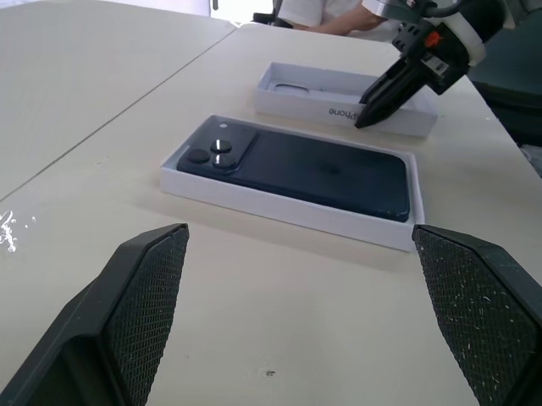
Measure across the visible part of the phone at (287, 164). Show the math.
Physical size ≈ 16.3 cm
Edge pixels: (190, 144), (409, 191)
Size in pixels = √((409 - 190)² + (191 - 144)²) = 224 px
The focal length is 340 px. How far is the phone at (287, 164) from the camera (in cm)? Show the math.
Depth = focal length × physical size / size in pixels = 340 × 16.3 / 224 = 24.7 cm
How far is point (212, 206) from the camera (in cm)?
23.4
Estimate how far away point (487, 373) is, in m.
0.068
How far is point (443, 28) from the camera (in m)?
0.271
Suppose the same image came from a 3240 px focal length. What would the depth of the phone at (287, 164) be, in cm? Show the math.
Depth = focal length × physical size / size in pixels = 3240 × 16.3 / 224 = 235.8 cm
